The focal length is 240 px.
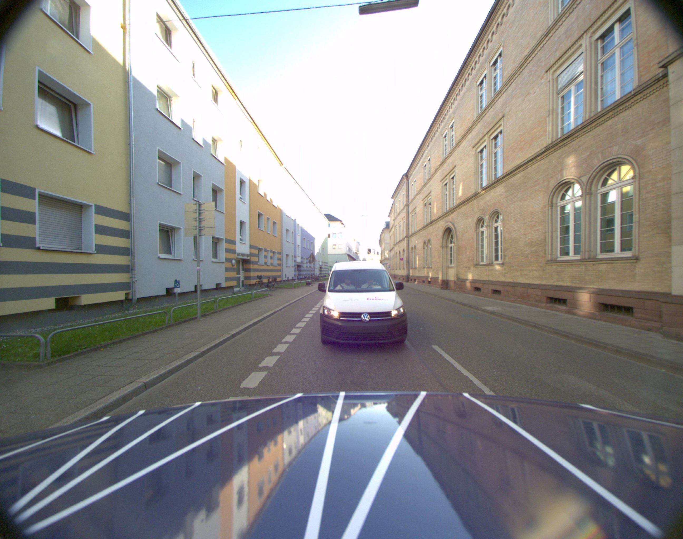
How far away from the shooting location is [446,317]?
28.8 feet

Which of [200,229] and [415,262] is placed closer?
[200,229]

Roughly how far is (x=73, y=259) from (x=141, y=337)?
3046mm

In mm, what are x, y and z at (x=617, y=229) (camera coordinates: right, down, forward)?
(7599, -1178, 6636)

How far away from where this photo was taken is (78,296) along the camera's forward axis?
20.7 ft

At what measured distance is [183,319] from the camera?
24.2 ft

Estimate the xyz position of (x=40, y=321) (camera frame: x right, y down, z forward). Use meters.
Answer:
(-7.08, 1.16, 5.62)

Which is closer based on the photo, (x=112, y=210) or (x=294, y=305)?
(x=112, y=210)

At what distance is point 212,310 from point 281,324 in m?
3.15

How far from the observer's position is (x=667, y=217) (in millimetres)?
5428

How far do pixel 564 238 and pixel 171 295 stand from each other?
49.6 ft

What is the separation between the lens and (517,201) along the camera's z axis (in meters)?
10.4

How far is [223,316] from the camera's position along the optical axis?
27.4 ft

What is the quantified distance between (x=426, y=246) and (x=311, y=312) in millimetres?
18395

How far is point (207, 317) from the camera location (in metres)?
7.81

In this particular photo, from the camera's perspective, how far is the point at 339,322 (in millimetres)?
4344

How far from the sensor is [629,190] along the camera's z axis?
6378mm

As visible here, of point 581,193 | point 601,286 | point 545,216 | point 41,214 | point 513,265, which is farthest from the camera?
point 513,265

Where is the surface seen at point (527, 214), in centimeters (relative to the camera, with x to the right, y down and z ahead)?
(756, -235, 979)

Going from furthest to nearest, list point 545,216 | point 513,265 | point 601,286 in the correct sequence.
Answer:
point 513,265 > point 545,216 > point 601,286

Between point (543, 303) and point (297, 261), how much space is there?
80.5 ft

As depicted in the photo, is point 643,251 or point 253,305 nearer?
point 643,251

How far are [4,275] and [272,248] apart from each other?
54.7 feet
